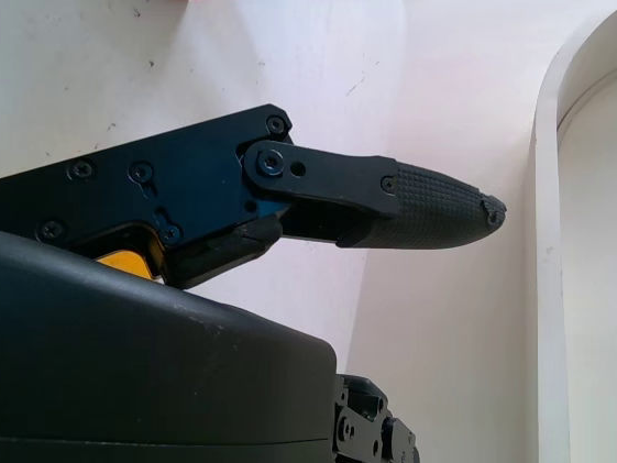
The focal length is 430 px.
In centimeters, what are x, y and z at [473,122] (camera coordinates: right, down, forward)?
(26.0, -17.1, 68.7)

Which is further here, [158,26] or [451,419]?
[451,419]

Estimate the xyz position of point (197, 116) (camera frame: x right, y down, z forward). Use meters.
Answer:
(-0.070, -0.072, 0.270)

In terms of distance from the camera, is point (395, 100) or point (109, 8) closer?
point (109, 8)

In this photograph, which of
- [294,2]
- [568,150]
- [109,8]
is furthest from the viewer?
[568,150]

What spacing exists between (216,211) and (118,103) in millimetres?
159

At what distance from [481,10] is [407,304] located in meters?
0.542

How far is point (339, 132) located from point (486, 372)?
350mm

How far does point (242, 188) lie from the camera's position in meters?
0.088

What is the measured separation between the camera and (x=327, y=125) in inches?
18.50

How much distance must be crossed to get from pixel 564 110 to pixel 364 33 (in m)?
0.316

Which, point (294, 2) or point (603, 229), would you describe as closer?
point (294, 2)

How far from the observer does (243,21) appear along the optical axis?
0.316m

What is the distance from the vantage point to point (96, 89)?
19.9 cm

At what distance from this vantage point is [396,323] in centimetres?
59.9

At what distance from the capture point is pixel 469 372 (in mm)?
549

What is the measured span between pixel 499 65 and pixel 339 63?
36.1 cm

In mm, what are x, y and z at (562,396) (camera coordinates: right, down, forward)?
(233, 152, 395)

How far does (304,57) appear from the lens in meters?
0.413

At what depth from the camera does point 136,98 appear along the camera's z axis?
0.223 m

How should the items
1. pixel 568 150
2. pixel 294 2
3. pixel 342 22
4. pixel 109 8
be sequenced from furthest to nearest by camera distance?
pixel 568 150 > pixel 342 22 > pixel 294 2 > pixel 109 8

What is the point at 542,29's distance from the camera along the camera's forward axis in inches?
28.02

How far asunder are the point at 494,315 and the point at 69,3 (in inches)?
21.86
